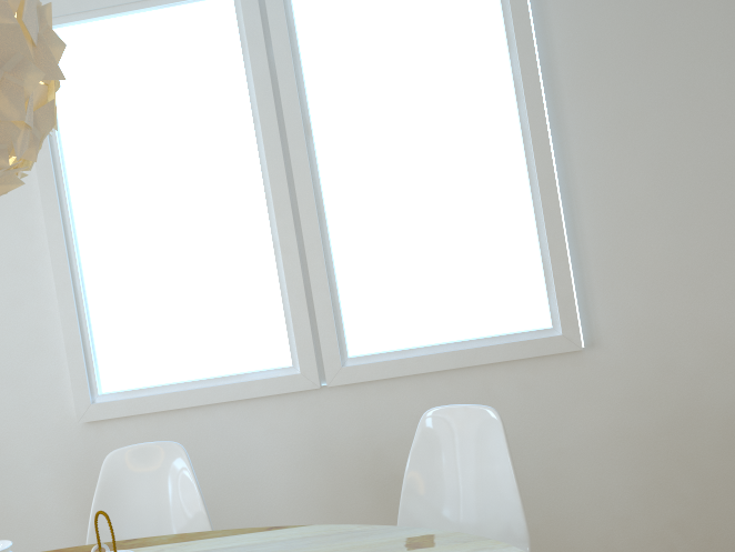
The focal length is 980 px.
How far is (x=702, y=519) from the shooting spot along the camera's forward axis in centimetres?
359

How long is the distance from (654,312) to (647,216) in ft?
1.14

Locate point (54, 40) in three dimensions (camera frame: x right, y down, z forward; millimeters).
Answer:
(-633, -476, 1955)

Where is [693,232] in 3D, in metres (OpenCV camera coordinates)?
(1.16, -0.16, 3.54)

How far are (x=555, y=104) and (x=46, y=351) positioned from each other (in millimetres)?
2108

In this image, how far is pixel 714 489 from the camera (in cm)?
358

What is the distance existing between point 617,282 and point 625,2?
3.27 feet

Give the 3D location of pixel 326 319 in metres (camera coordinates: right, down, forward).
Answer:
(-0.15, 0.16, 3.59)

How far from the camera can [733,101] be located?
351 cm

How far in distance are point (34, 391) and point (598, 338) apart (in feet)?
6.94

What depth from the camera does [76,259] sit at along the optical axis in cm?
365

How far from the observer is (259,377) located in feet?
11.9

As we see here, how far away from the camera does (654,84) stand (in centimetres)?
352

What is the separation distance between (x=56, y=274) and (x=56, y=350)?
11.6 inches

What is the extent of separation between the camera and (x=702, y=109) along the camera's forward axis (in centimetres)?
351

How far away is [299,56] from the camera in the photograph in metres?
3.56

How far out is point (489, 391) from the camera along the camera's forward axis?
11.9ft

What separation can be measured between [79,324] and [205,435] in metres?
0.63
